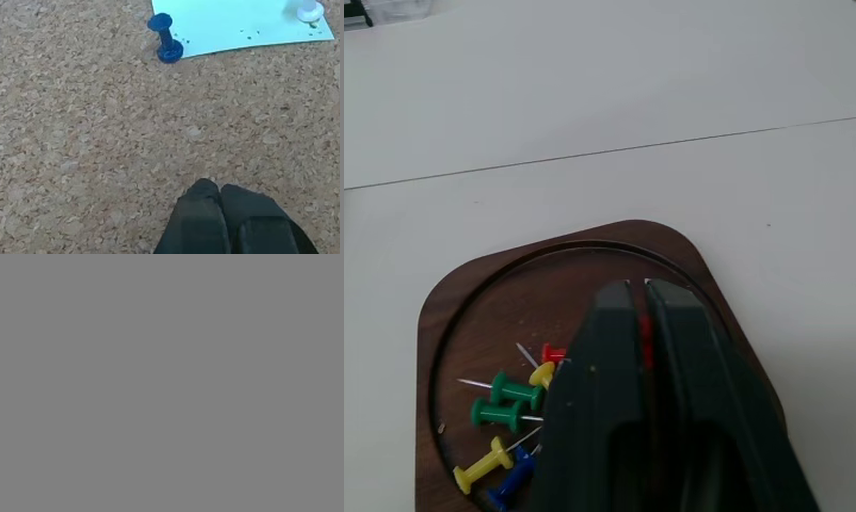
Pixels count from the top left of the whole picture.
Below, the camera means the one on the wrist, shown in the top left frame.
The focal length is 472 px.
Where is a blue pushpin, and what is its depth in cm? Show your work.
Pixel: (169, 42)
Endpoints: (157, 14), (174, 62)
Apparent span = √((174 − 157)² + (62 − 14)²) = 51 px
Real span ≈ 1.4 cm
Distance = focal length × real span / apparent span = 472 × 1.4 / 51 = 13.0 cm
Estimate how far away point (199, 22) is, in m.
0.141
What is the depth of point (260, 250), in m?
0.069
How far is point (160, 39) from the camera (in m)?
0.129
